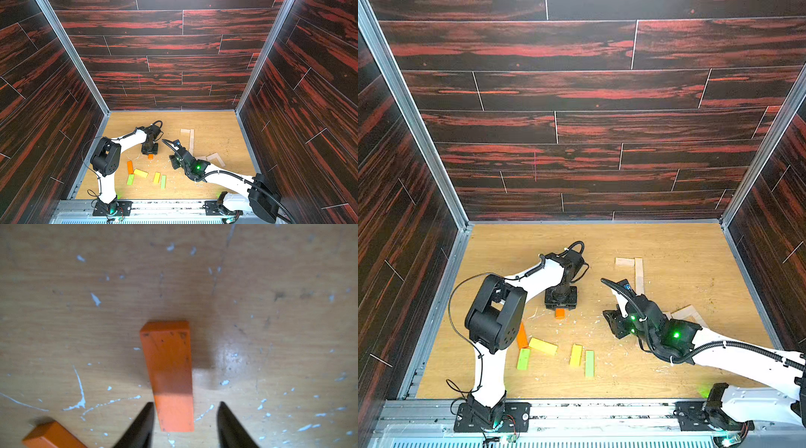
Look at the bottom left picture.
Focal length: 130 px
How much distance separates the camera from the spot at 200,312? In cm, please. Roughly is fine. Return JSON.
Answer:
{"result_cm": 8}
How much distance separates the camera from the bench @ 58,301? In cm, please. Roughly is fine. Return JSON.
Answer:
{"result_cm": 8}
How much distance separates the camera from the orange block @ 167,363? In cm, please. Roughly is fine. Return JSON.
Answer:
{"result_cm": 8}
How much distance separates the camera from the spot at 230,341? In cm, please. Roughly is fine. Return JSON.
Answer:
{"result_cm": 9}
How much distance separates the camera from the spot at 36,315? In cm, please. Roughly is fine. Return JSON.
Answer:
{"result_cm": 8}
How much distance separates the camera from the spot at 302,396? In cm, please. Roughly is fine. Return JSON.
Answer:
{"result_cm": 11}
